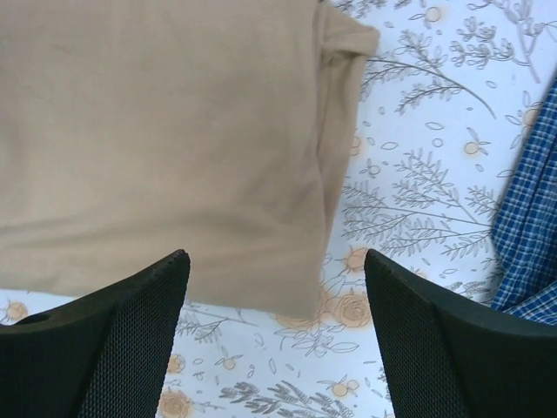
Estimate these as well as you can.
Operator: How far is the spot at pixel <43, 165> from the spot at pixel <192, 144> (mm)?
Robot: Just about 118 mm.
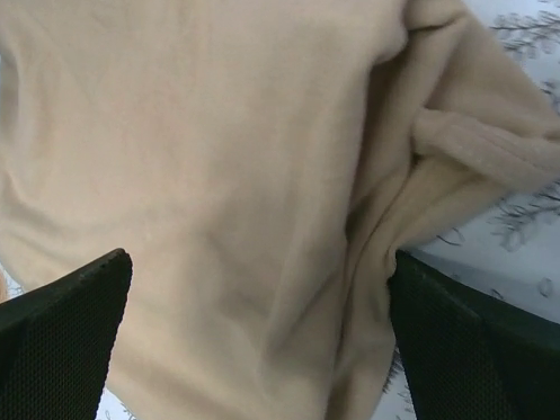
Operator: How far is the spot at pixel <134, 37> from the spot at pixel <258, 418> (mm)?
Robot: Just about 169 mm.
